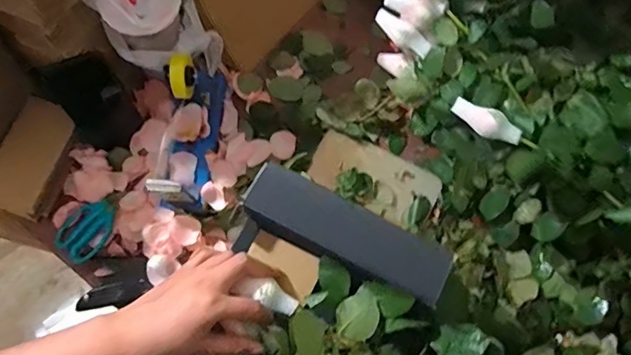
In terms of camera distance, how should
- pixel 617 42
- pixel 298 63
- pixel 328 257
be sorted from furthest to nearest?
pixel 298 63, pixel 617 42, pixel 328 257

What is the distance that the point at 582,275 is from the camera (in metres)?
0.62

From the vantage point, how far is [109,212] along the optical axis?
25.98 inches

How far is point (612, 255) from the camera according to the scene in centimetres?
59.6

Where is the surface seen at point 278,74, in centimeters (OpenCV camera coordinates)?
(-5.6, -15.8, 72.8)

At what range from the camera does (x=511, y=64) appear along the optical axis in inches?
23.91

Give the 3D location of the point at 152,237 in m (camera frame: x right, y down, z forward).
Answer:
(-0.213, 0.078, 0.625)

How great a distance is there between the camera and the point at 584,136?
1.868 ft

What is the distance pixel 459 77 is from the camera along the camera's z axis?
0.61 metres

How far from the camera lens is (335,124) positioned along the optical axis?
682 mm

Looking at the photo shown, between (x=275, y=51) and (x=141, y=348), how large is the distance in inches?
18.67

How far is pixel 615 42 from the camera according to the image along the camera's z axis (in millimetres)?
568

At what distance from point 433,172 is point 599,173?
0.20 m

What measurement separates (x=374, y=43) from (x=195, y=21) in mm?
283

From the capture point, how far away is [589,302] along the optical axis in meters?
0.57

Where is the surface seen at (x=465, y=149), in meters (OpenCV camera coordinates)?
(0.209, -0.039, 0.662)

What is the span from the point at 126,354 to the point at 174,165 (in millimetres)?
293

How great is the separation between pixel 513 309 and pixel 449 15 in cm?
38.2

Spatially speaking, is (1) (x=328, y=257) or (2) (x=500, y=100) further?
(2) (x=500, y=100)

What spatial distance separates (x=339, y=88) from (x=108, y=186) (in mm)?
364

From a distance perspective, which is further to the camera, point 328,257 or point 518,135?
point 518,135

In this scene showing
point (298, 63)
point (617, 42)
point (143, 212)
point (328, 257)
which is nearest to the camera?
point (328, 257)
